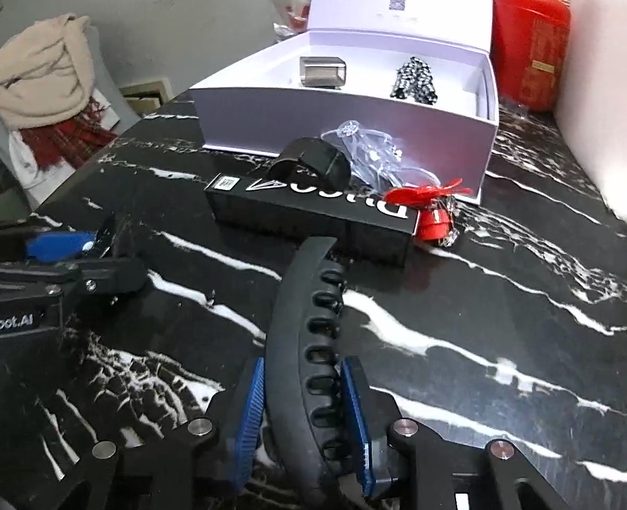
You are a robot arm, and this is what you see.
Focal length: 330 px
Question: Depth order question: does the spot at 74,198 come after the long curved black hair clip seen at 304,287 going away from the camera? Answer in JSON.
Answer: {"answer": true}

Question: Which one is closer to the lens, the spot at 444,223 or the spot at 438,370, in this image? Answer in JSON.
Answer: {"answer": "spot at 438,370"}

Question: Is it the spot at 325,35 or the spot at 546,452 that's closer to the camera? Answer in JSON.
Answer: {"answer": "spot at 546,452"}

